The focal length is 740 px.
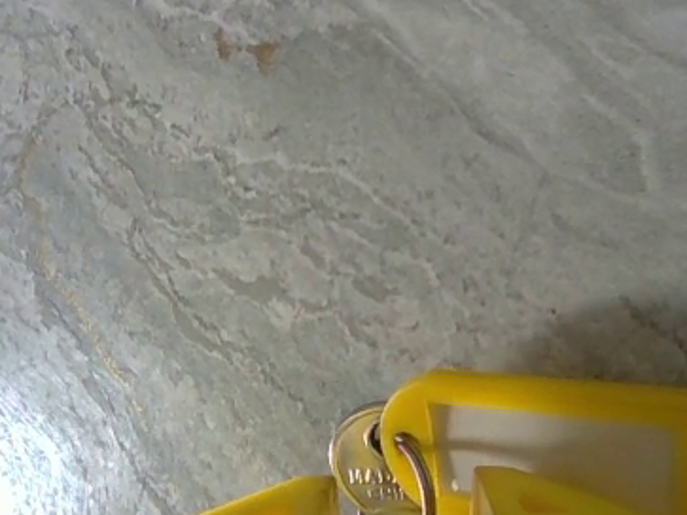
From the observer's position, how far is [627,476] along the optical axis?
8.4 centimetres

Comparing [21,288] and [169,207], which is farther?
[21,288]

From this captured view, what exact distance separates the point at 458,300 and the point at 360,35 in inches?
1.50

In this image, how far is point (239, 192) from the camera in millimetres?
113

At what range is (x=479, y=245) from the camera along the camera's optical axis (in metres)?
0.095

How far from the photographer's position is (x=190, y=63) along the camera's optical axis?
115mm

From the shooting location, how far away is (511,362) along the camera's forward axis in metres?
0.095

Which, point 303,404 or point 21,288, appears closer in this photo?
point 303,404

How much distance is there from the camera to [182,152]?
118mm

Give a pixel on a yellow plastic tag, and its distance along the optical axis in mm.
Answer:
(585, 445), 86 mm

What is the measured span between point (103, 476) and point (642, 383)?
3.79 inches

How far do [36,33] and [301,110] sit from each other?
0.187 ft

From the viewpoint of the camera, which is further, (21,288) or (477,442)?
(21,288)

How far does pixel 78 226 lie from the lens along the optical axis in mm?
132

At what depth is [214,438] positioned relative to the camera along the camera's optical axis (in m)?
0.122

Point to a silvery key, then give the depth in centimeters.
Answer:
(364, 468), 10.6 centimeters

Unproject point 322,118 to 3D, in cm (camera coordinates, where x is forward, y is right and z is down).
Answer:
(10.4, -0.3, -2.0)

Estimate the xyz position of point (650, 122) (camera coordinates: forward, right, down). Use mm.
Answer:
(82, 35, -16)

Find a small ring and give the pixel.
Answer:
[428, 502]

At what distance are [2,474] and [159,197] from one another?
71mm
